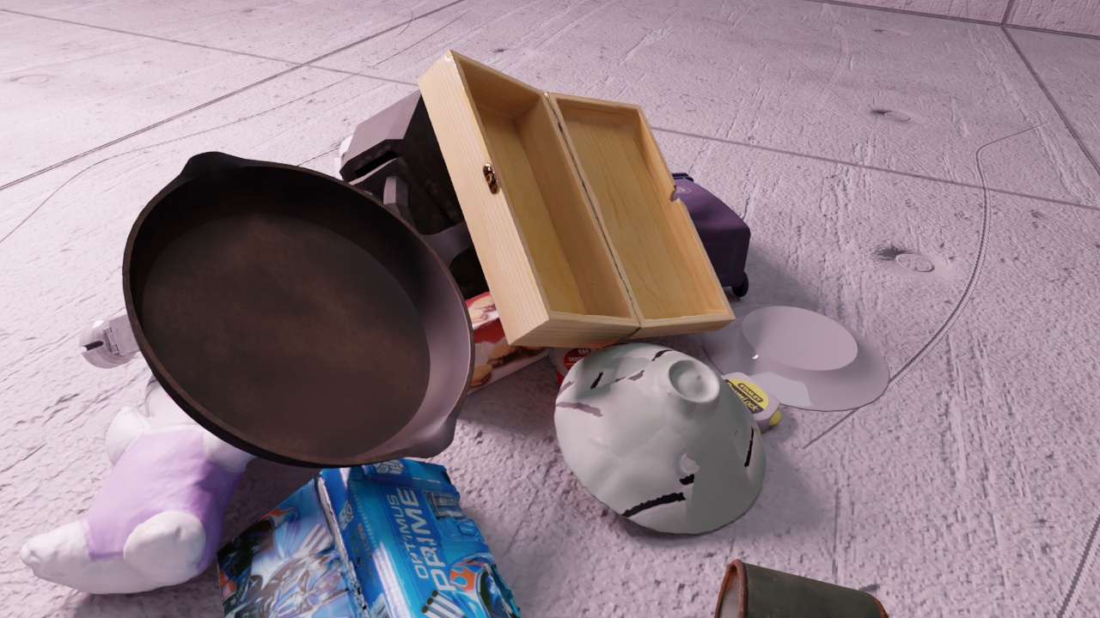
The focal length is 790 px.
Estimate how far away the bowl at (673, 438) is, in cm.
58.2
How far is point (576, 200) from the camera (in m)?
0.651
